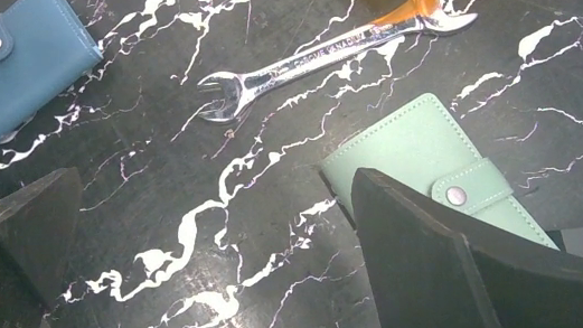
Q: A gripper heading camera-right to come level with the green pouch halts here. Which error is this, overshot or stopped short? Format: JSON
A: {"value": "stopped short"}
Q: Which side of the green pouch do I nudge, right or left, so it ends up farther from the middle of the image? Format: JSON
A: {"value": "left"}
